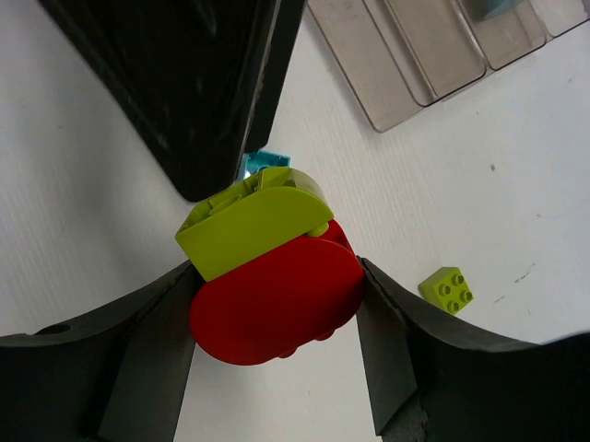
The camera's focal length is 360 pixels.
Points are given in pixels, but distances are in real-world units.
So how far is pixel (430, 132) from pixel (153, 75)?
Approx. 307 millimeters.

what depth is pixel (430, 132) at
Approx. 333 millimeters.

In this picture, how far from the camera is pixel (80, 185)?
Approx. 237 millimeters.

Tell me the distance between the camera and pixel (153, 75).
Approx. 74 millimeters.

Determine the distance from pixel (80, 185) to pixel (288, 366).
Approx. 193 millimeters.

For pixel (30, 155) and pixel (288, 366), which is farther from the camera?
Pixel (288, 366).

